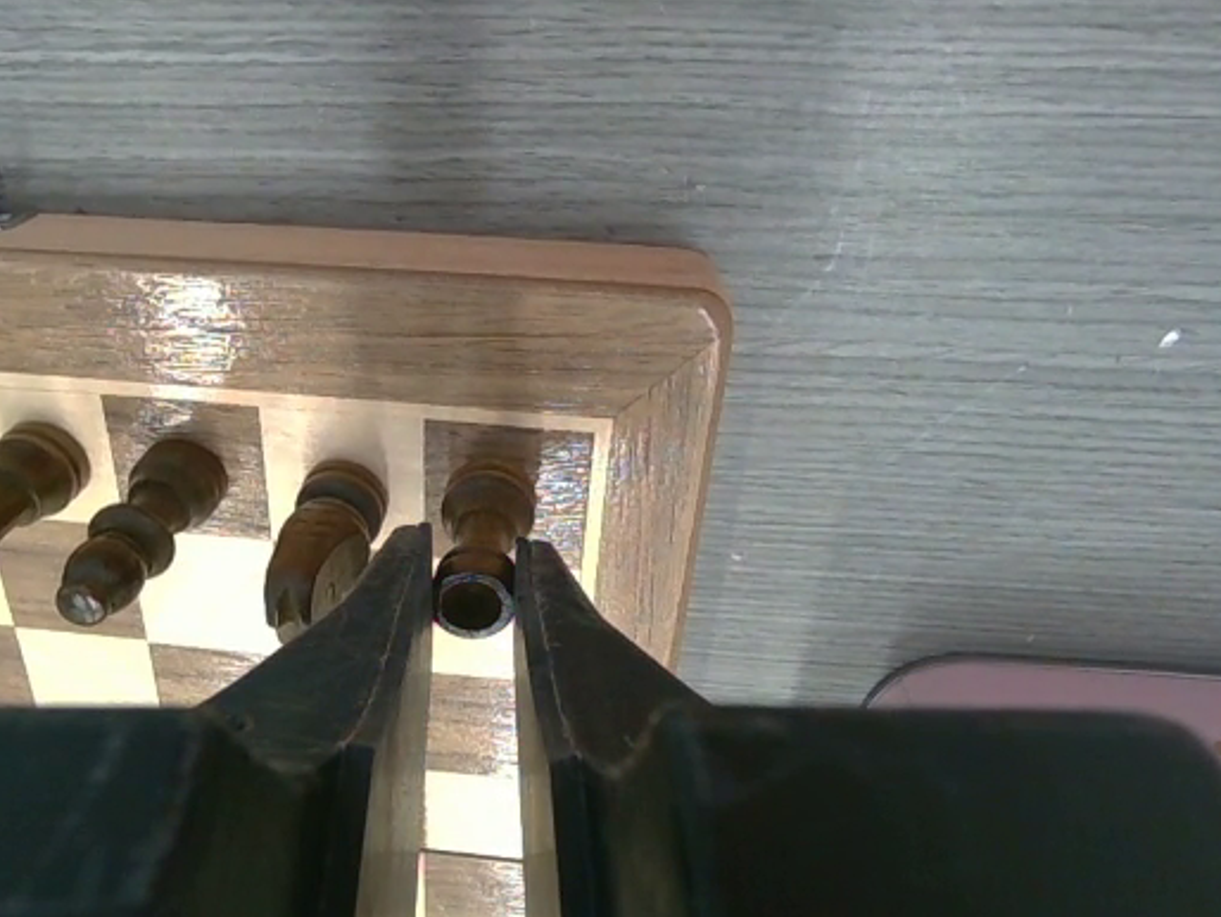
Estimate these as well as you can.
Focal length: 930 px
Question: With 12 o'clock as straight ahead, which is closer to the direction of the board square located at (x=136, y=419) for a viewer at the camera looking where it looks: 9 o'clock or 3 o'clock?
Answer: 9 o'clock

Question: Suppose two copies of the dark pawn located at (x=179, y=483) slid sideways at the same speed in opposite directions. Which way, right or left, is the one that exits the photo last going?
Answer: Right

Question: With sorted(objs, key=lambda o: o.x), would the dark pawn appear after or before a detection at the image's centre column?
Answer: Before

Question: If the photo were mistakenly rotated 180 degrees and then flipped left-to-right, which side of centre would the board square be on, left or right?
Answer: Left

